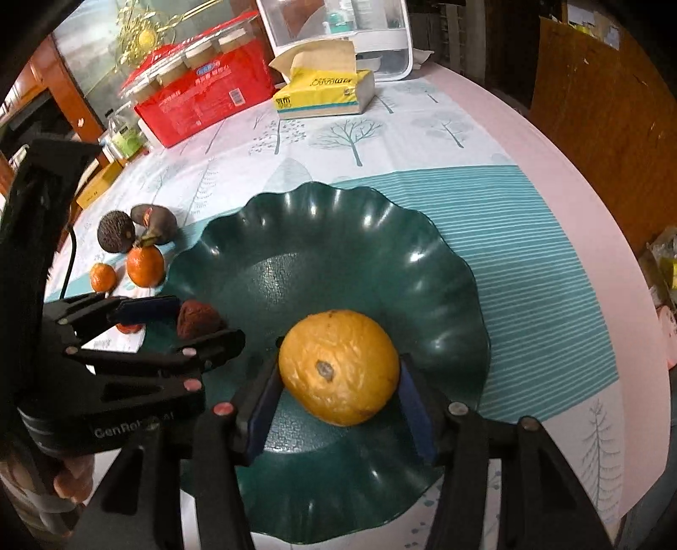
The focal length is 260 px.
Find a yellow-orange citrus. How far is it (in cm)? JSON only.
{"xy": [339, 366], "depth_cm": 9.6}
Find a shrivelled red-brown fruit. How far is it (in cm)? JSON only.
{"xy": [195, 317], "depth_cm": 15.1}
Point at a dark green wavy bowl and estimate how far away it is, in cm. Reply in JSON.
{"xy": [339, 220], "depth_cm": 18.3}
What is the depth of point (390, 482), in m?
0.10
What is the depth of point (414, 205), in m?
0.20
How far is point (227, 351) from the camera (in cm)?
13.3
